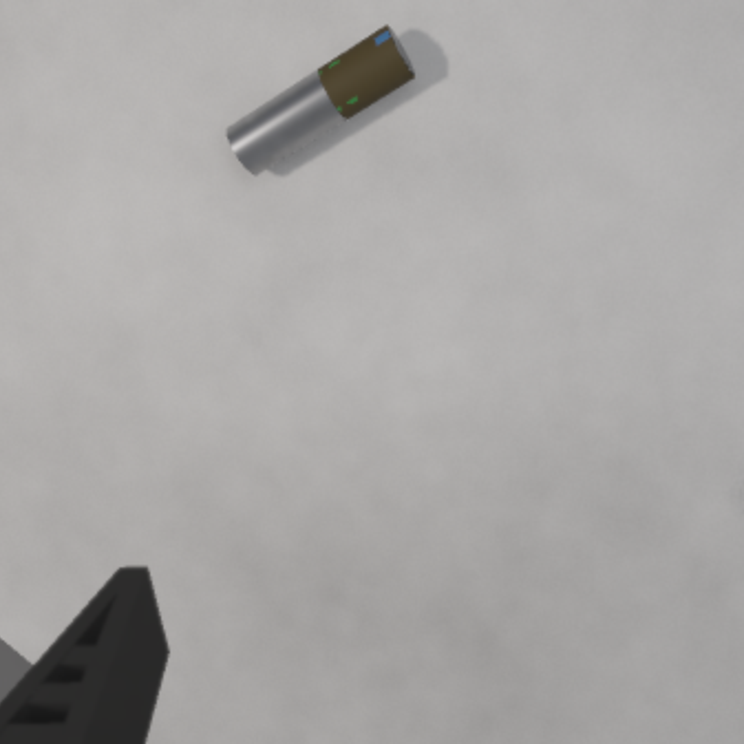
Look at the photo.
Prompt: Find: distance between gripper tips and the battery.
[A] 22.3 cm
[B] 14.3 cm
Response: B

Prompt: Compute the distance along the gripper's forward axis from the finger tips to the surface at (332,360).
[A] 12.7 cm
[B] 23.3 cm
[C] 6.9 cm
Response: A

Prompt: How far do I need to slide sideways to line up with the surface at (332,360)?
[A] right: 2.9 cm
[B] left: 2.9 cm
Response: B

